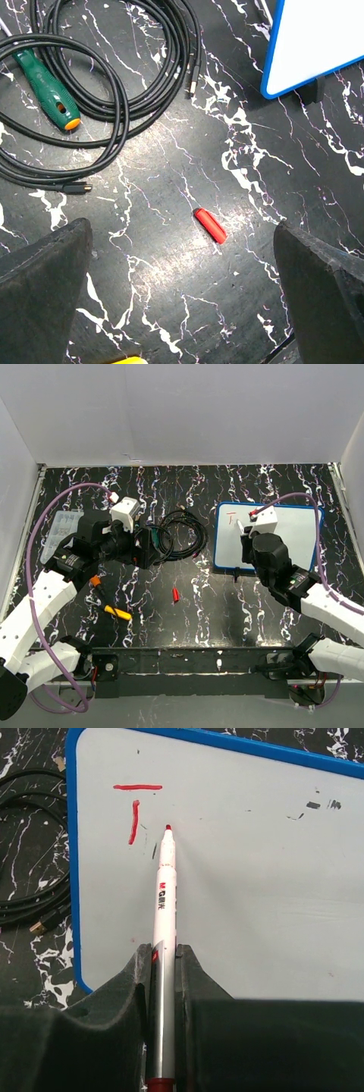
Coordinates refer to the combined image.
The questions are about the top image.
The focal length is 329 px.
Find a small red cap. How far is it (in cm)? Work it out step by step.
Location: (210, 225)
Edges: (196, 208), (224, 241)
Size in pixels = sqrt((224 - 196)^2 + (241 - 208)^2) = 43 px
Actual size ≈ 4.6 cm
Depth = focal length * actual size / size in pixels = 329 * 4.6 / 43 = 35.2 cm
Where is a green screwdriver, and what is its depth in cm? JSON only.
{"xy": [47, 89], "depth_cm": 29.3}
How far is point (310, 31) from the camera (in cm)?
32.0
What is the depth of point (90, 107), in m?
0.321
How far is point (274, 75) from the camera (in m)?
0.338
